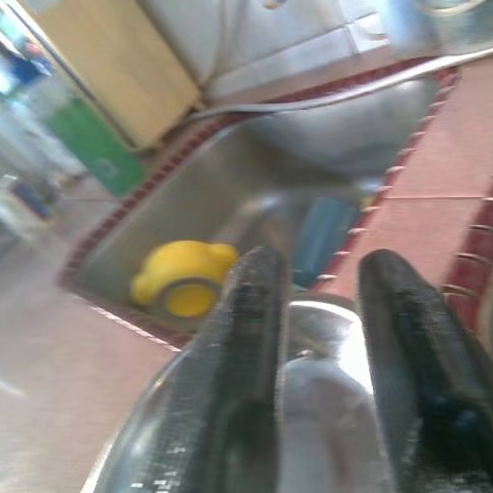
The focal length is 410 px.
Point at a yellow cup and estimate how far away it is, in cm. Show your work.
Position in the image: (182, 279)
Edge pixels: (143, 262), (220, 286)
Size in the image = sqrt((220 - 143)^2 + (286 - 262)^2) = 81 px
Real size: about 10.5 cm
Depth = focal length * real size / size in the image = 410 * 10.5 / 81 = 53.1 cm
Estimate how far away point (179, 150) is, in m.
0.619
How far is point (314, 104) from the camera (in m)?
0.485
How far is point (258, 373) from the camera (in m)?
0.062
